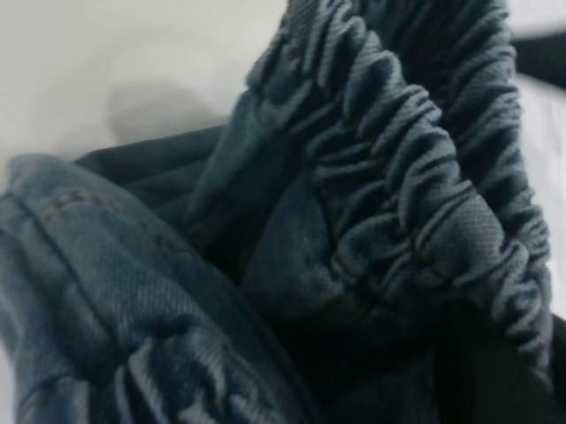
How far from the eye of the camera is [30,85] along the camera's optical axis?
12.23 inches

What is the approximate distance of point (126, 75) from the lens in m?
0.333

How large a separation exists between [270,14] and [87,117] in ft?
0.465

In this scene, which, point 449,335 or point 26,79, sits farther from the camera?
point 26,79

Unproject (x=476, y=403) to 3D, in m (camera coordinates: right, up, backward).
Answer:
(0.029, -0.028, -0.084)

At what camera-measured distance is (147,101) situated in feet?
1.106

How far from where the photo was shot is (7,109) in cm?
30.5

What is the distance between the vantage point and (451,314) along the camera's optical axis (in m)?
0.119

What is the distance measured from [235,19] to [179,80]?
5.9 centimetres

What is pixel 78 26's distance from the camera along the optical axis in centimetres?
32.2

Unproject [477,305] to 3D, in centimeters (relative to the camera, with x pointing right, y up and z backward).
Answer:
(4.1, -1.9, -12.0)

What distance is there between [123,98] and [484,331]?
0.918 feet

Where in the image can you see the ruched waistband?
(416, 176)

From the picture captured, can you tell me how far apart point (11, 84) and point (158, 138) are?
0.085 metres

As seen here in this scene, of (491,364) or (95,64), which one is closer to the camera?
(491,364)

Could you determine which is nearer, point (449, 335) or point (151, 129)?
point (449, 335)

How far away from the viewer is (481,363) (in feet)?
0.316

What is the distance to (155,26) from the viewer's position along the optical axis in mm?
341
